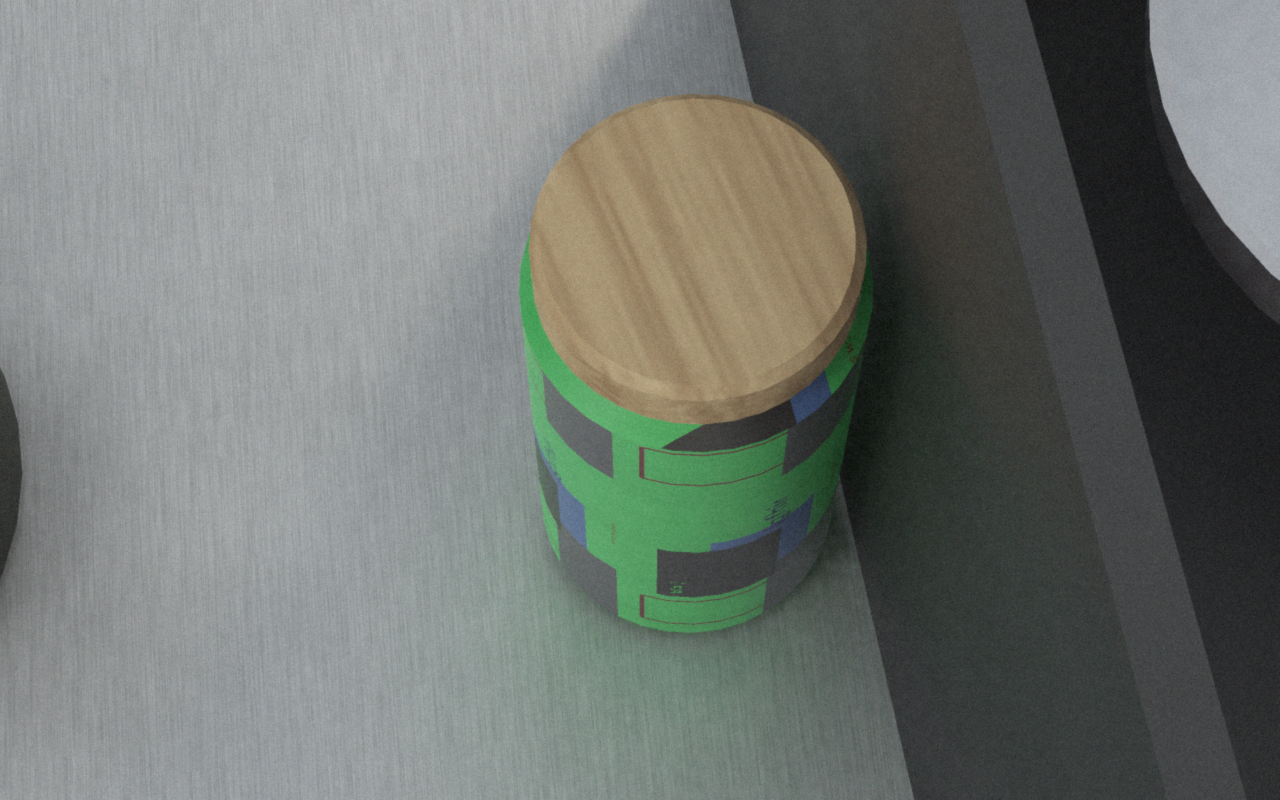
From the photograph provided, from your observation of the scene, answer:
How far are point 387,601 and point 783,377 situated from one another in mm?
156

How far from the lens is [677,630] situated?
57.1 centimetres

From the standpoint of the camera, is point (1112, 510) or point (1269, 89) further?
point (1269, 89)

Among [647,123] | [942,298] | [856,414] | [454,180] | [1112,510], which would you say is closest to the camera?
[1112,510]

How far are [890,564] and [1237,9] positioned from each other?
0.444 feet

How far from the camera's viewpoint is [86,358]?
1.972 ft

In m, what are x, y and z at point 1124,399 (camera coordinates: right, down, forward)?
(0.065, 0.000, 0.361)

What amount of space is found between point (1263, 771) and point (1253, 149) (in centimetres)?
13.0

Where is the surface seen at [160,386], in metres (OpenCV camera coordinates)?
(-0.107, -0.003, 0.599)

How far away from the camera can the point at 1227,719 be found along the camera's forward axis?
0.567 metres

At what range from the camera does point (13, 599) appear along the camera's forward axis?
581mm

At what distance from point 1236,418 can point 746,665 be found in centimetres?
12.2

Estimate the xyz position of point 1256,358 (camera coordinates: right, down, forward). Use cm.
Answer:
(13.7, -0.9, 59.8)

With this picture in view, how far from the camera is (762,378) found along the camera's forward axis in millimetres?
453

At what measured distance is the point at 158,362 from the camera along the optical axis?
1.971ft

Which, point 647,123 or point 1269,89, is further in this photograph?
point 1269,89

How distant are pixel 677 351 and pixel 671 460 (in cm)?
2.7

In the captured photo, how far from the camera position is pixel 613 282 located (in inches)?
18.07

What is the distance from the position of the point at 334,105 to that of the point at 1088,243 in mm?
291

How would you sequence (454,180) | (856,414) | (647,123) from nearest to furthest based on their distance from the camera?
(647,123) → (856,414) → (454,180)

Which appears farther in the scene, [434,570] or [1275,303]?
[434,570]

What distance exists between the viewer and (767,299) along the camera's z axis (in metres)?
0.458

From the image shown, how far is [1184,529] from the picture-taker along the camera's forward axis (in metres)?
0.583
